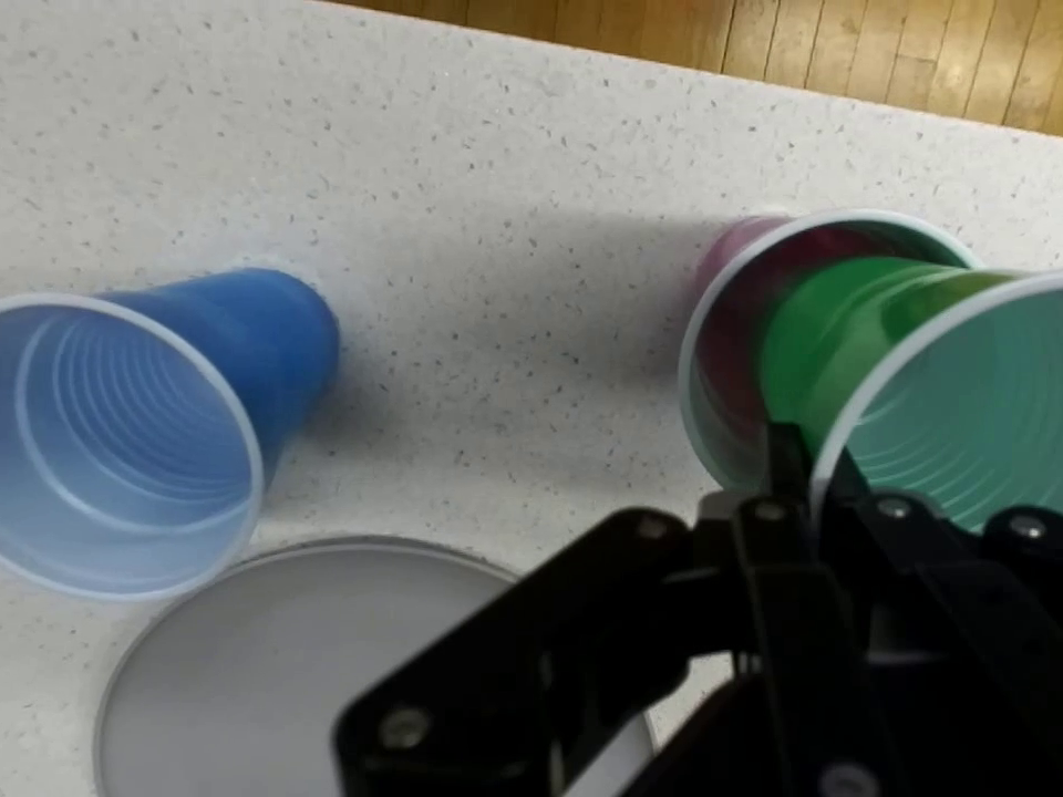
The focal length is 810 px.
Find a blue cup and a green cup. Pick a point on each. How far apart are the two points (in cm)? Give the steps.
Blue cup: pixel (125, 400), depth ≈ 27.8 cm
Green cup: pixel (1061, 389), depth ≈ 19.7 cm
Gap in the image plane ≈ 27.8 cm
Depth gap = 27.8 - 19.7 = 8.1 cm
Distance = √(gap in the image plane² + depth gap²) = √(27.8² + 8.1²) = 29.0 cm
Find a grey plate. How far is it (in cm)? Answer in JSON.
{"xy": [244, 671], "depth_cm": 38.1}
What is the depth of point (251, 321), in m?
0.26
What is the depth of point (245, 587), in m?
0.37
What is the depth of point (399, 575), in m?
0.36
